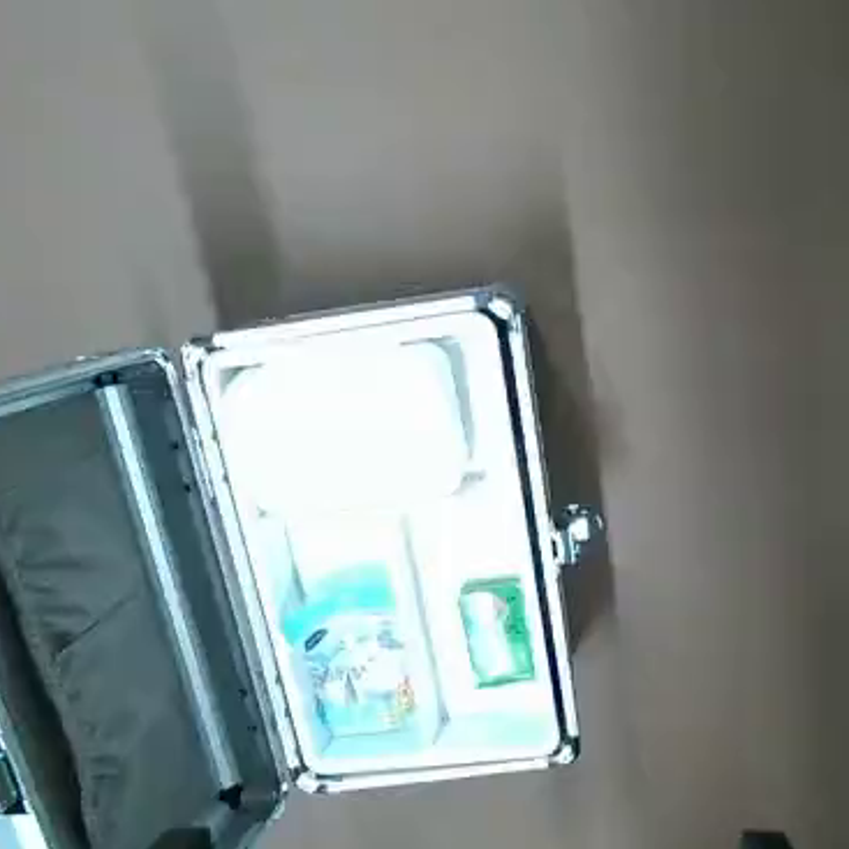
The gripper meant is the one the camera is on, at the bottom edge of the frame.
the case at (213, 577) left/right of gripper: left
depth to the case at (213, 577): 47 cm
